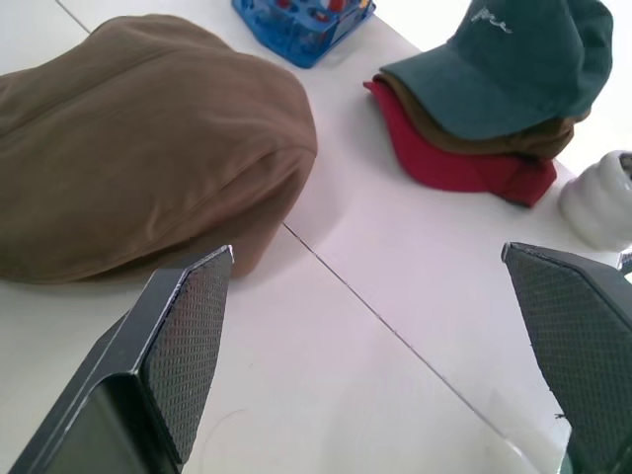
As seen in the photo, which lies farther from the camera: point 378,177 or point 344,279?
point 378,177
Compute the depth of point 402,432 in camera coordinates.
roughly 260 mm
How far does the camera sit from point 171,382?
roughly 65 mm
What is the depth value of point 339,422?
roughly 249 mm
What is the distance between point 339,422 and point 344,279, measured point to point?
roughly 108 mm
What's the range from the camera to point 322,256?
roughly 323 mm
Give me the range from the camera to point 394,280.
roughly 333 mm
